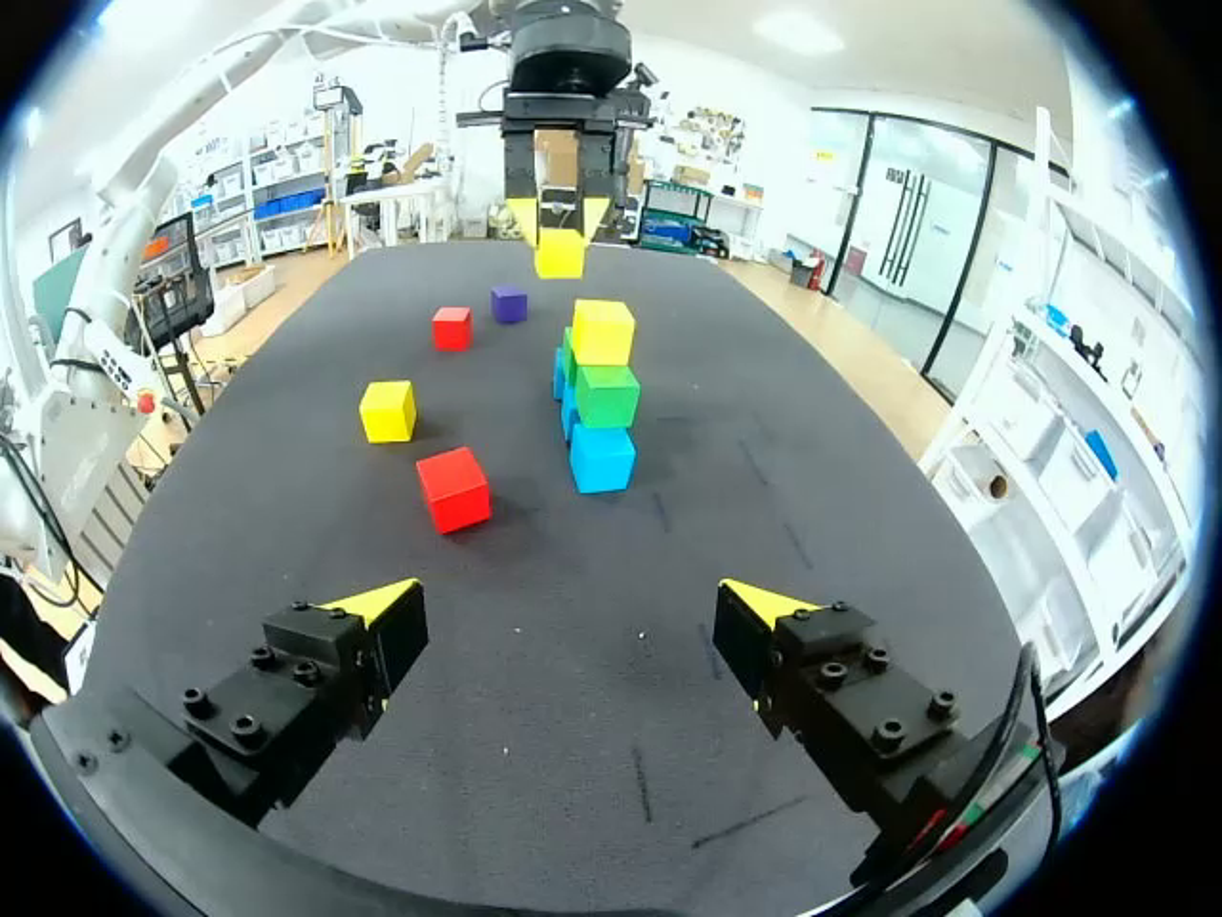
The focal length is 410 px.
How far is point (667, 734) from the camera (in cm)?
13.6
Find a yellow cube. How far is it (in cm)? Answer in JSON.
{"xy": [388, 405], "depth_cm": 23.3}
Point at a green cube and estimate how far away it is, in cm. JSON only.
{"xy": [608, 390], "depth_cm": 21.9}
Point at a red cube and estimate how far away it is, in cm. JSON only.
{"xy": [451, 476], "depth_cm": 19.6}
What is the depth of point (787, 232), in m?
4.012
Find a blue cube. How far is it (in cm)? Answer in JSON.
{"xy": [600, 457], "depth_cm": 22.3}
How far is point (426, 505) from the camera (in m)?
0.216
